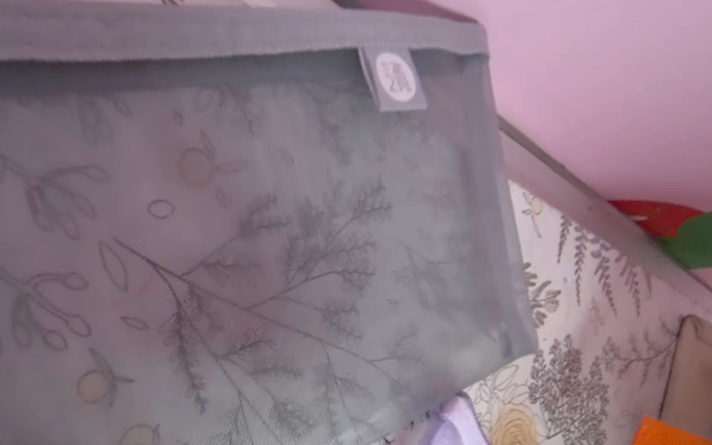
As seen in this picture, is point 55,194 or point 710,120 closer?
point 55,194

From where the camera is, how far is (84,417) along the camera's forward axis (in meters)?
0.08

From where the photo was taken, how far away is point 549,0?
0.17 meters

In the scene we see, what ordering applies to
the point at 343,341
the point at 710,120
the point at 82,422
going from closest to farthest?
the point at 82,422, the point at 343,341, the point at 710,120

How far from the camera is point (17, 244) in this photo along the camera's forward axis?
76 millimetres

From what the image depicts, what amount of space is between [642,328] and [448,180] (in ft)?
0.60

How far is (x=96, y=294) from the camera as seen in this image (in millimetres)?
84

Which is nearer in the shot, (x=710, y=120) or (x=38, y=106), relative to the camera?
(x=38, y=106)

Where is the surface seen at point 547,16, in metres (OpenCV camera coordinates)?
(0.063, -0.064, 0.173)

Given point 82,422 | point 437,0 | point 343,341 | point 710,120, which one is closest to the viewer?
point 82,422

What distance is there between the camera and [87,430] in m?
0.08

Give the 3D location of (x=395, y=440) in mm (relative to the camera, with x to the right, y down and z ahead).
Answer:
(12, 68, 139)

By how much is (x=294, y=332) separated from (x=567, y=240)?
0.16m

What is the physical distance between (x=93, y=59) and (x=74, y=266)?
0.136 feet

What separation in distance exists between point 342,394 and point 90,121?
0.10 metres

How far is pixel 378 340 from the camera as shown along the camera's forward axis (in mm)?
137

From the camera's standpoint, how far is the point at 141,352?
0.09 m

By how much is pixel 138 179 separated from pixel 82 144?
0.52 inches

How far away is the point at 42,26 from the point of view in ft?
0.27

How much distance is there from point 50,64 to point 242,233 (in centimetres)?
5.4

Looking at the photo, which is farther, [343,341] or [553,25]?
[553,25]

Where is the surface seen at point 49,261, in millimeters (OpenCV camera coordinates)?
(-63, 7, 79)

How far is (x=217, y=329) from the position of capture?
10.2 centimetres
